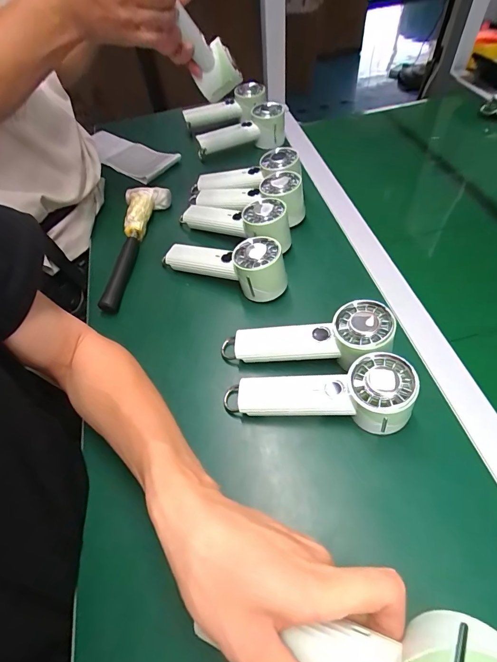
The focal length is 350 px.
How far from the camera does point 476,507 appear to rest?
32.5cm

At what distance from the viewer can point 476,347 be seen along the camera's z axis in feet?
1.370

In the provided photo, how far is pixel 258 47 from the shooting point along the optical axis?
0.855 m

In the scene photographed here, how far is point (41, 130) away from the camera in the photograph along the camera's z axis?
459mm

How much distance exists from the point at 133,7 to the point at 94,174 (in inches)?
10.31

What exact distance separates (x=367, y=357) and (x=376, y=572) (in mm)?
198

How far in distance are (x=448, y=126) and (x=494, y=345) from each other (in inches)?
26.32

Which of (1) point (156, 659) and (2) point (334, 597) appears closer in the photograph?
(2) point (334, 597)

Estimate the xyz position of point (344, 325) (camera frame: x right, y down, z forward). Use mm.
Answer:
(104, -6, 382)

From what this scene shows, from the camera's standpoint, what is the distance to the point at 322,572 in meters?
0.181

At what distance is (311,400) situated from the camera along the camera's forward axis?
36.0 cm

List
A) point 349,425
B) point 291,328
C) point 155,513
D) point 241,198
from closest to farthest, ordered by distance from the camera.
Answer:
point 155,513 → point 349,425 → point 291,328 → point 241,198

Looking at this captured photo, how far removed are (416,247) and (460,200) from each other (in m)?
0.274

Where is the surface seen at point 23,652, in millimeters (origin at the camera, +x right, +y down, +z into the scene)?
(-152, 216, 237)

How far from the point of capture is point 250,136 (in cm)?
65.7

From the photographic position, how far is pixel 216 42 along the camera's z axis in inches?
19.67

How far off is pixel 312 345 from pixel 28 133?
0.444m

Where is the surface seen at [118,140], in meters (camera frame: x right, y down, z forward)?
(-0.273, -0.400, 0.738)

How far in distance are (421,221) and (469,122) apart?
443 millimetres

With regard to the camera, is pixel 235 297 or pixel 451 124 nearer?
pixel 235 297

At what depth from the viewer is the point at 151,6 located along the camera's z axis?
37.2cm

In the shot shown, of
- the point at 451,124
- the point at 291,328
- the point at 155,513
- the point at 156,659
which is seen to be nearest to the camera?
the point at 155,513

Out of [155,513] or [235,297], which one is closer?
[155,513]
